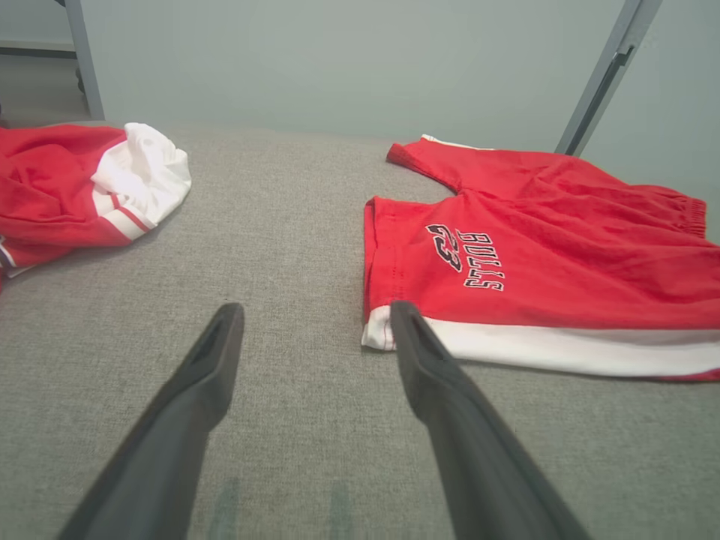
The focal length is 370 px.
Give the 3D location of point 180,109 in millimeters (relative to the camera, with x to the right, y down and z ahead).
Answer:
(-359, -323, 712)

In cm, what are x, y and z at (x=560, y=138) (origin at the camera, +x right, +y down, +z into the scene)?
(43.5, -28.7, 85.0)

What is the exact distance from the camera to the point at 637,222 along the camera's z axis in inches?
13.21

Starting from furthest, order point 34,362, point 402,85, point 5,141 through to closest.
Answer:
point 402,85, point 5,141, point 34,362

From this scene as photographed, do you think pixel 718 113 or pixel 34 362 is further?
pixel 718 113

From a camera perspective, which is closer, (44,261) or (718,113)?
(44,261)

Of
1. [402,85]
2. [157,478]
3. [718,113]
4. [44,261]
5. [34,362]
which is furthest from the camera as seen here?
[718,113]

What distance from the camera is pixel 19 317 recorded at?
17.6cm

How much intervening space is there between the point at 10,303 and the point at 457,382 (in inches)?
9.39

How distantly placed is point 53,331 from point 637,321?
33.5 centimetres

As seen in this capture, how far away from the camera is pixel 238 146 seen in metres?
0.385

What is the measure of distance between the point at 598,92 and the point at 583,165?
1.643ft

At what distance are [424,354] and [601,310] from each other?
21.1 cm

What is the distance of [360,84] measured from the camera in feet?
2.392

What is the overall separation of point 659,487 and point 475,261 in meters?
0.159

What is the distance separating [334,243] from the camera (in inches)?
10.46

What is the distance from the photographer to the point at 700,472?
19.5cm

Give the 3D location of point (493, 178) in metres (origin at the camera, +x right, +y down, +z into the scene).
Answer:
(0.129, -0.090, 0.378)

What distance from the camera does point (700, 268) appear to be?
11.10 inches

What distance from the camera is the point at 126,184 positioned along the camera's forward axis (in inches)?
9.37

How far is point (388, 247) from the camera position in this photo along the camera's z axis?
239mm

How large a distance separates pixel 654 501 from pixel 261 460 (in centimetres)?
19.3

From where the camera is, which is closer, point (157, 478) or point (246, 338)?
point (157, 478)
